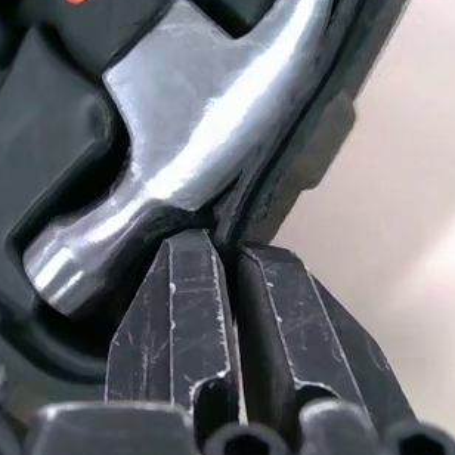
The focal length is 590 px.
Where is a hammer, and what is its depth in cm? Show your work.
Pixel: (204, 108)
Edge pixels: (139, 40), (256, 151)
Size in pixels = √((256 - 139)² + (151 - 40)²) = 161 px
True size ≈ 3.1 cm
Distance = focal length × true size / size in pixels = 590 × 3.1 / 161 = 11.4 cm
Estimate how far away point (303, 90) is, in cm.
10.5
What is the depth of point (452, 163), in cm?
16.7
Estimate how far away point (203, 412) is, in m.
0.063
